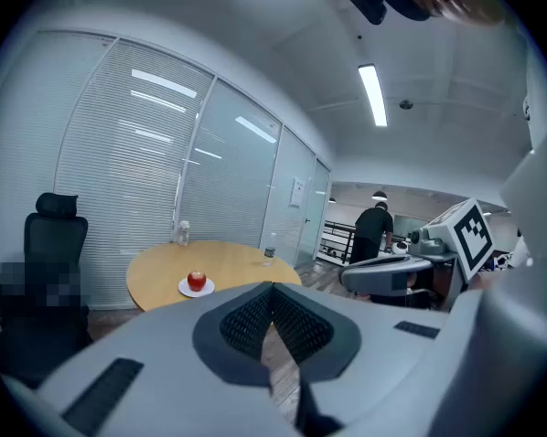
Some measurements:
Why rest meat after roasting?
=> Resting lets the juices settle so the meat stays moist when sliced.
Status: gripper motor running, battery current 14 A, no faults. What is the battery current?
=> 14 A
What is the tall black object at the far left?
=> An office chair
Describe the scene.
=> This is an office-like room with glass partitions and blinds. A round wooden table holds a red apple on a white plate and a couple of small containers. A person in dark clothes stands in the background on the right.
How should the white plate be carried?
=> Keep it level so nothing rolls off
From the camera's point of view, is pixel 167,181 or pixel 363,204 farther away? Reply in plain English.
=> It's pixel 363,204.
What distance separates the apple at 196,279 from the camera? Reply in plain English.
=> That's 47.1 centimetres.
